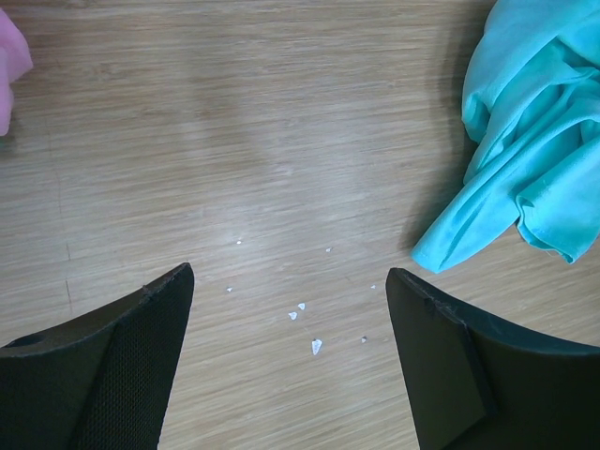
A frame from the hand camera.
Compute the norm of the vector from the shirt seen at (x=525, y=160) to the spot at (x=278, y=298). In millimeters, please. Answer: About 220 mm.
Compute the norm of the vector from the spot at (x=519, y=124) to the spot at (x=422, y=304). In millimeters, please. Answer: About 233 mm.
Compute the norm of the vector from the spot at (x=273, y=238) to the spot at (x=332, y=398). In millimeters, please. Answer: About 179 mm.
